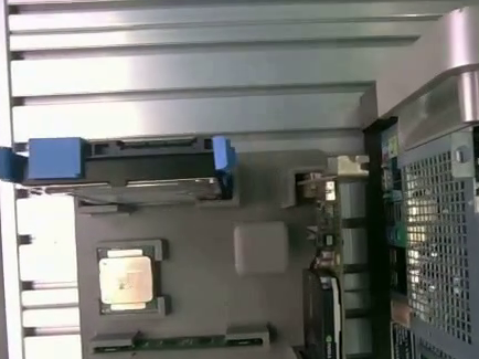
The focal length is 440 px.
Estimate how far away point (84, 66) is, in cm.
37.4
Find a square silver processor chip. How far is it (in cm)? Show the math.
Position in the image: (124, 275)
Edge pixels: (99, 282), (152, 282)
Size in the image = 152 − 99 = 53 px
True size ≈ 4.3 cm
Distance from the camera = focal length × true size / size in the image = 440 × 4.3 / 53 = 35.7 cm
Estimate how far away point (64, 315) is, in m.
0.373
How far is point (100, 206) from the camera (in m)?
0.329
